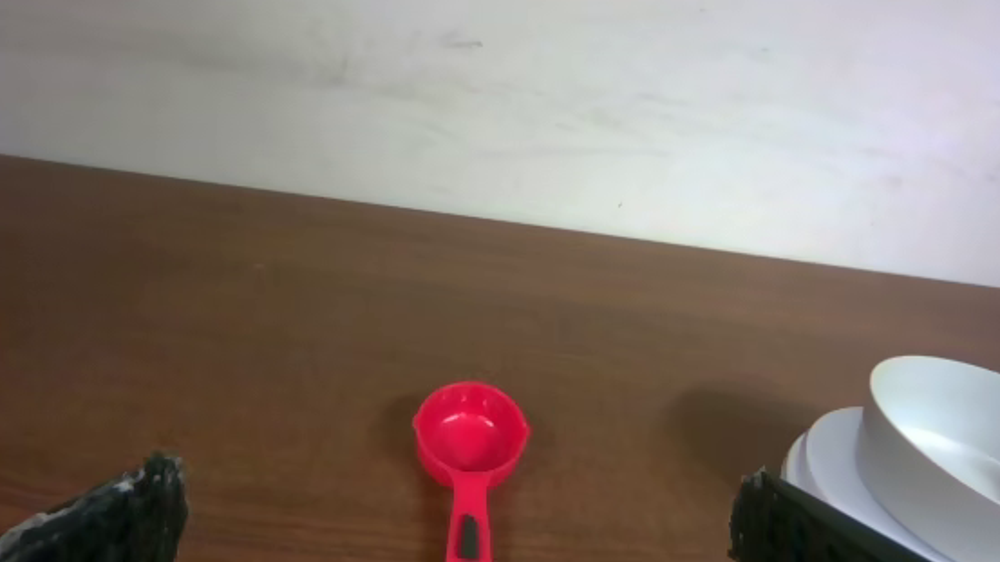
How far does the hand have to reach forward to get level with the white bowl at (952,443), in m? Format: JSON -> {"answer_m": 0.179}
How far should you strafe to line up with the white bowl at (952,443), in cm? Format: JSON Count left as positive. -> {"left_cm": -26.5}
